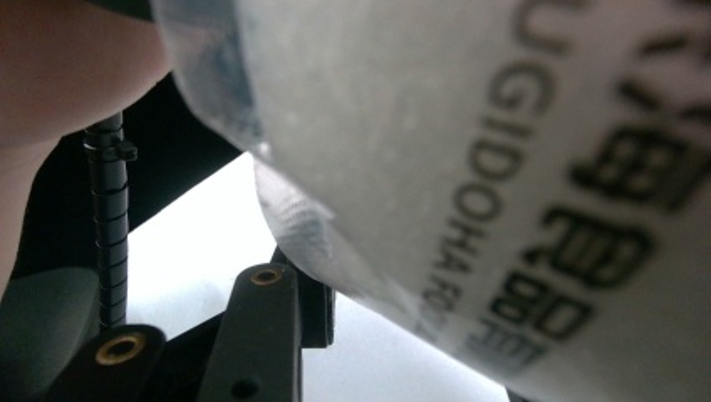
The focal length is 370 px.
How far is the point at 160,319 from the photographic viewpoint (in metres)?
0.28

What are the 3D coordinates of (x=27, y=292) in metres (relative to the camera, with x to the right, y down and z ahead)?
(-0.181, 0.051, 0.201)

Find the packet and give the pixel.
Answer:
[505,168]

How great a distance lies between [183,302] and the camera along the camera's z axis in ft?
0.93

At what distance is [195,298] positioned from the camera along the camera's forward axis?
0.28 metres

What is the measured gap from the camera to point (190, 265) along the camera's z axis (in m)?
0.31

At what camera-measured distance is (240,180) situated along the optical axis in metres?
0.37

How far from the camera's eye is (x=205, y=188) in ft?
1.23

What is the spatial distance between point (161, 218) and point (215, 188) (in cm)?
6.0

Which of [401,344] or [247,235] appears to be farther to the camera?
[247,235]

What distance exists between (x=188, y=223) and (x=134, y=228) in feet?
0.22

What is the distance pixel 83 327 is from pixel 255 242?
0.432 ft

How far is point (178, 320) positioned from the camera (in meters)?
0.27

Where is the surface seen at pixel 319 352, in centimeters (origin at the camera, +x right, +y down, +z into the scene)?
(-2.2, 9.3, 22.3)

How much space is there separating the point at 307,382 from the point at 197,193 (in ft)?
0.78

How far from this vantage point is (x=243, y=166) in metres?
0.38
